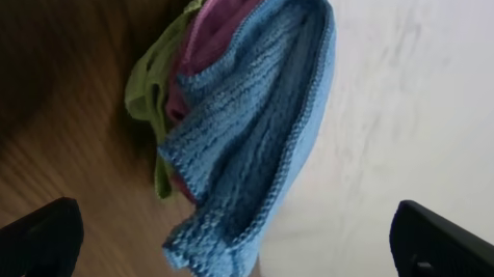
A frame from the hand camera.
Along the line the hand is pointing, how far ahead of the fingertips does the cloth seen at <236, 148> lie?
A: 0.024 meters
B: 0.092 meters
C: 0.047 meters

C

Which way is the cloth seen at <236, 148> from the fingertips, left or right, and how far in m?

Right by 0.002 meters.

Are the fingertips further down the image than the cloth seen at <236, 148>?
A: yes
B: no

A

